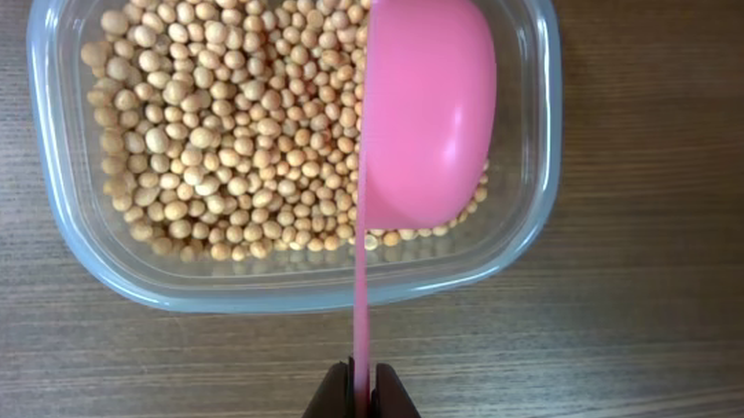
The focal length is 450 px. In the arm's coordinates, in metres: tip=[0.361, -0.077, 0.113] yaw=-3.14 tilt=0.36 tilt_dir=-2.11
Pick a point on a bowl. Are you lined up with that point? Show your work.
Bowl: at (299, 282)
Going straight down, the gripper lands at: (331, 306)
Gap right in the image ≈ -0.011 m
Gap up in the image ≈ 0.008 m
Image right, in the arm's axes = (cos(yaw), sin(yaw)) = (cos(-3.14), sin(-3.14)) = (-1.000, -0.002)
Image up, in the arm's axes = (-sin(yaw), cos(yaw)) = (0.002, -1.000)
Move = gap right * image right + gap up * image up = -0.011 * (-1.000, -0.002) + 0.008 * (0.002, -1.000) = (0.011, -0.008) m
Target = tip + move = (0.361, -0.077) + (0.011, -0.008) = (0.372, -0.085) m
Length of the move = sqrt(0.011^2 + (-0.008)^2) = 0.014 m
Lined up (within 0.02 m)? 0.014 < 0.02, so yes
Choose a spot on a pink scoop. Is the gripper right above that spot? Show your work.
Pink scoop: at (429, 85)
Going straight down, the gripper lands at: (331, 306)
Gap right in the image ≈ 0.018 m
Gap up in the image ≈ 0.065 m
Image right, in the arm's axes = (cos(yaw), sin(yaw)) = (cos(-3.14), sin(-3.14)) = (-1.000, -0.002)
Image up, in the arm's axes = (-sin(yaw), cos(yaw)) = (0.002, -1.000)
Move = gap right * image right + gap up * image up = 0.018 * (-1.000, -0.002) + 0.065 * (0.002, -1.000) = (-0.018, -0.065) m
Target = tip + move = (0.361, -0.077) + (-0.018, -0.065) = (0.343, -0.142) m
Length of the move = sqrt((-0.018)^2 + (-0.065)^2) = 0.067 m
Lined up (within 0.02 m)? 0.067 >= 0.02, so no
